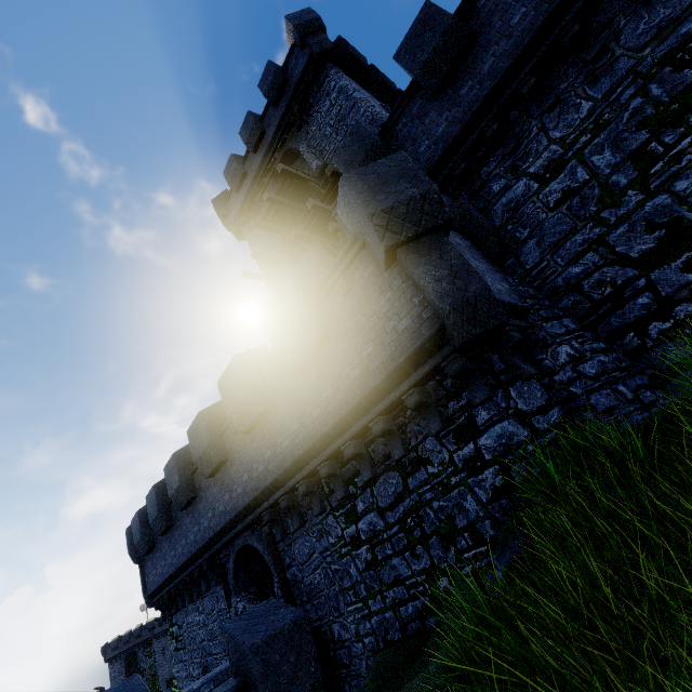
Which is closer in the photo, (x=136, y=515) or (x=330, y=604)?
(x=330, y=604)

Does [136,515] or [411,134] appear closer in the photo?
[411,134]

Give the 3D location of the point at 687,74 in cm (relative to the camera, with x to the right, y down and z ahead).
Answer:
(587, -468, 595)

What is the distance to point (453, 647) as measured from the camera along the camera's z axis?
4.16 metres

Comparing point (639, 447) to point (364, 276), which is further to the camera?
point (364, 276)

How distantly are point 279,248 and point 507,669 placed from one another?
1776cm

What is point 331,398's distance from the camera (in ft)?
24.4

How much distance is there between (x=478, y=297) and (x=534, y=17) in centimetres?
666

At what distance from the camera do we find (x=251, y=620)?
778cm

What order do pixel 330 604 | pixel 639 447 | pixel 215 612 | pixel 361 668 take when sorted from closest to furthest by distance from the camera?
1. pixel 639 447
2. pixel 361 668
3. pixel 330 604
4. pixel 215 612

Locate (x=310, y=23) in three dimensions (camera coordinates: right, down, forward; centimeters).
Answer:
(-161, -1474, 1580)

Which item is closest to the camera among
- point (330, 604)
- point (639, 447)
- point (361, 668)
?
point (639, 447)

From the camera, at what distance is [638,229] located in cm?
637

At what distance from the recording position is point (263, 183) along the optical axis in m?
17.2

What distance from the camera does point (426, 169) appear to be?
9.07 metres

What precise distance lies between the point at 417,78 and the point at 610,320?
7.38 m

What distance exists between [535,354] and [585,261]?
93.3 inches

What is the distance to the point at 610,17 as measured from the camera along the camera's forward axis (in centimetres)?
673

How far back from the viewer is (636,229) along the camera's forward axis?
6.39 m

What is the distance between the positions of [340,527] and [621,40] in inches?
448

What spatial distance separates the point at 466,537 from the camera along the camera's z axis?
225 inches

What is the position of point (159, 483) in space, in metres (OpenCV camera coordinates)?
(-7.93, 5.86, 14.71)

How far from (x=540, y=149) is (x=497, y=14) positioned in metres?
3.28
